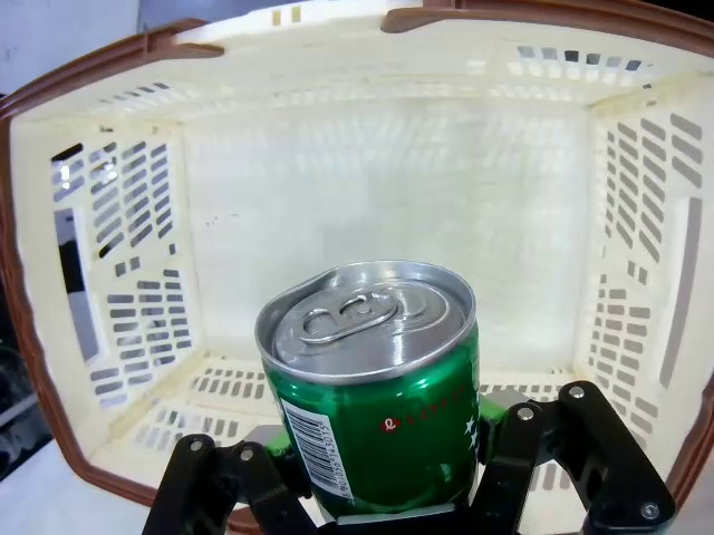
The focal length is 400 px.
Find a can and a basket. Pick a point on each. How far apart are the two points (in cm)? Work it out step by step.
Can: pixel (368, 346), depth ≈ 9.6 cm
Basket: pixel (517, 145), depth ≈ 29.2 cm
Offset across the image ≈ 17.1 cm
Depth offset = 29.2 - 9.6 = 19.6 cm
Straight-line distance = √(offset across the image² + depth offset²) = √(17.1² + 19.6²) = 26.0 cm
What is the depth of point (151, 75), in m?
0.159
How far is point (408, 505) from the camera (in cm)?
9.5
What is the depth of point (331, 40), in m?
0.141
